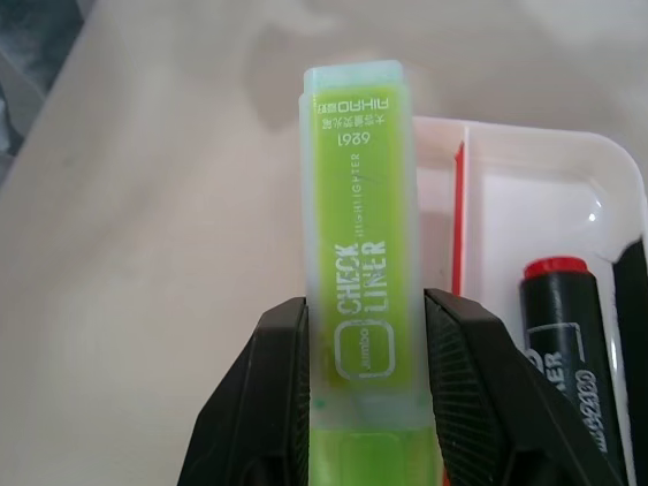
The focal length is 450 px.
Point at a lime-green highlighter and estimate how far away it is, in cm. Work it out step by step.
Location: (355, 230)
Opposite edges: (309, 309), (423, 306)
Size in pixels = sqrt((423 - 309)^2 + (309 - 306)^2) = 114 px
Actual size: about 2.3 cm
Depth = focal length * actual size / size in pixels = 450 * 2.3 / 114 = 9.1 cm
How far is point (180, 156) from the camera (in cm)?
16.7
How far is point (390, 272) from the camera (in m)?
0.091
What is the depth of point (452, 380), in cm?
7.5
